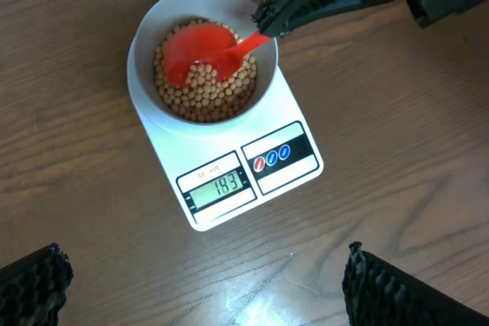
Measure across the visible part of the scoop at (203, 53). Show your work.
Physical size ≈ 7.5 cm
Opposite edges: (165, 59), (259, 45)
Size in the image = √((259 - 165)² + (59 - 45)²) = 95 px
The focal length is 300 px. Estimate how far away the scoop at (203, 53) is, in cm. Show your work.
Depth = focal length × physical size / size in the image = 300 × 7.5 / 95 = 23.7 cm
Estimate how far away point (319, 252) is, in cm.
31.3
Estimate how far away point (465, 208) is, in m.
0.319
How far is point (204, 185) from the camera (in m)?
0.296
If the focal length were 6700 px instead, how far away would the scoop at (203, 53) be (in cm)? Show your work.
Depth = focal length × physical size / size in the image = 6700 × 7.5 / 95 = 528.9 cm
